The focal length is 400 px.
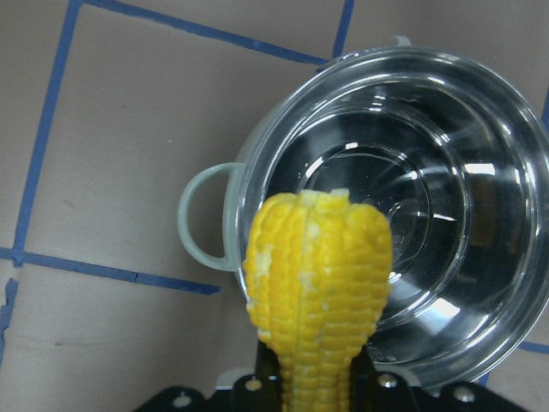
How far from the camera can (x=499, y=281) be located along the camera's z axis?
0.305 metres

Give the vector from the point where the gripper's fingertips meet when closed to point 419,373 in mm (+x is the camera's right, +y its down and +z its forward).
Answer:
(93, 66, 133)

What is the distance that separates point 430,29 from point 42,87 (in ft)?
1.217

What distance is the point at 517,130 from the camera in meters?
0.281

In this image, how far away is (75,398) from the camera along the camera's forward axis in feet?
1.174

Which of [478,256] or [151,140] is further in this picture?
[151,140]

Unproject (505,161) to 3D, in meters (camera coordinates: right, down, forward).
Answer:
(0.172, -0.033, 0.301)

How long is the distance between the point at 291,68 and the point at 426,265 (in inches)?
8.82

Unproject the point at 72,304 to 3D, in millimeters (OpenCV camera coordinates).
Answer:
(-185, 89, 356)

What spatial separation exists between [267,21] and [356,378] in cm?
33.9

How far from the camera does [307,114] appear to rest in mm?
274

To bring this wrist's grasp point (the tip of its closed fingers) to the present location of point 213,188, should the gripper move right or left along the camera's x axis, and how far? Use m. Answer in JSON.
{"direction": "left", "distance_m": 0.073}

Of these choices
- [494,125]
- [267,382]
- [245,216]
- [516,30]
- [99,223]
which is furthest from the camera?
[516,30]

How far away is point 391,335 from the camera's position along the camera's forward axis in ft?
1.121

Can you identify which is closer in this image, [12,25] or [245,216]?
[245,216]

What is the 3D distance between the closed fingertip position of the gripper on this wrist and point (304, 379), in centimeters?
3.7

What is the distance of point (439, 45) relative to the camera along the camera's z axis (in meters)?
0.401

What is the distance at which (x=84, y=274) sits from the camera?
1.170ft

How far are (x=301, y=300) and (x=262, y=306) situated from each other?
1.3 cm

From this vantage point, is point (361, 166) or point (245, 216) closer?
point (245, 216)

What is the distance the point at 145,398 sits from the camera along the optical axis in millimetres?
367

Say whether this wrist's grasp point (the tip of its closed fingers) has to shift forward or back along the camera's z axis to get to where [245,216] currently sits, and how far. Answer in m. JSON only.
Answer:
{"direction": "forward", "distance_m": 0.109}

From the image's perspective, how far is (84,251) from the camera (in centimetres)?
35.6

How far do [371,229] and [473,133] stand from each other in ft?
0.750

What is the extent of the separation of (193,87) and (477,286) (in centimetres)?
30.0

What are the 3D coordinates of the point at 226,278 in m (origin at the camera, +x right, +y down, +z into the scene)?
(-0.049, 0.070, 0.377)

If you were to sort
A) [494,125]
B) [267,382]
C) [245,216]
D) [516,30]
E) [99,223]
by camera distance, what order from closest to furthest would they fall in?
[267,382] < [245,216] < [494,125] < [99,223] < [516,30]
